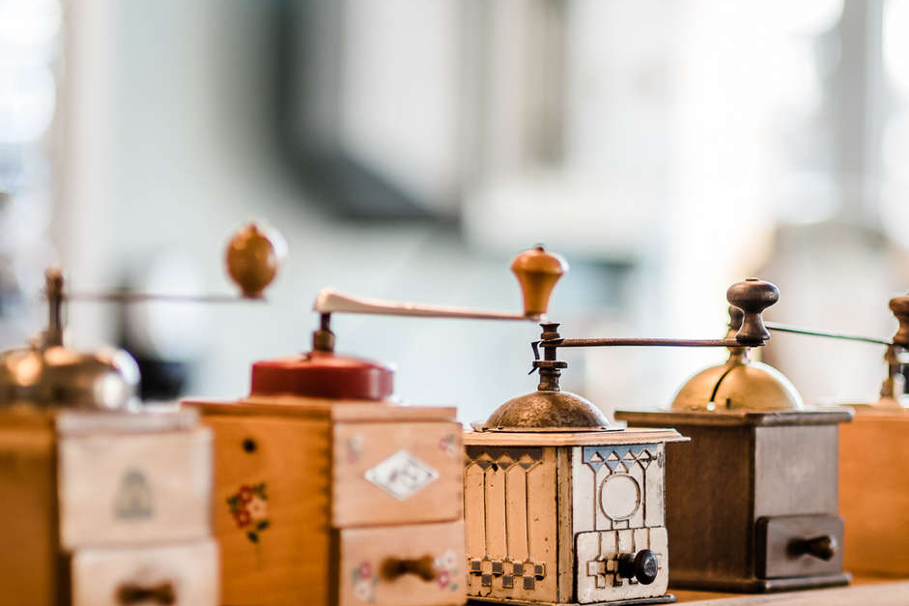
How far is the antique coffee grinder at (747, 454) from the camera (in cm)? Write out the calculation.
Edges: (739, 346), (739, 593)
Physical span ≈ 19.5 cm
Span in the image = 593 - 346 = 247 px
Focal length ≈ 3010 px
Distance = focal length · physical span / span in the image = 3010 · 19.5 / 247 = 237.6 cm
